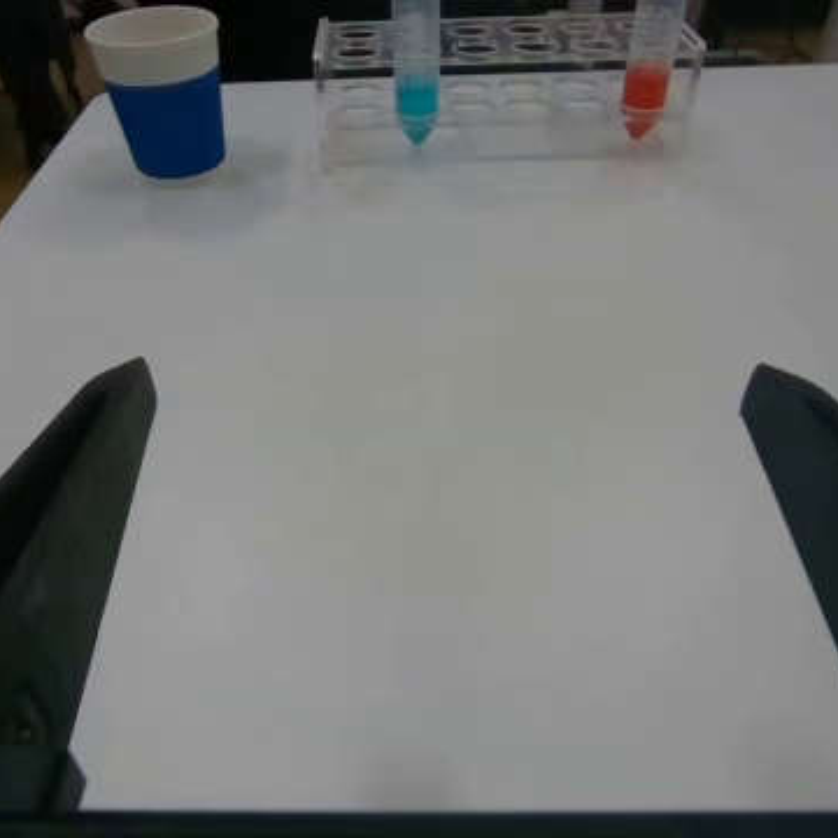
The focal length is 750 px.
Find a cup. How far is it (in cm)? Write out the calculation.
Position in the image: (166, 124)
Endpoints: (109, 97), (221, 90)
Apparent size = √((221 − 109)² + (97 − 90)²) = 112 px
True size ≈ 6.6 cm
Depth = focal length × true size ÷ apparent size = 750 × 6.6 ÷ 112 = 44.2 cm
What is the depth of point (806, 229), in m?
0.428
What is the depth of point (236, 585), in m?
0.264
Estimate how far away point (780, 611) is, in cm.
25.0
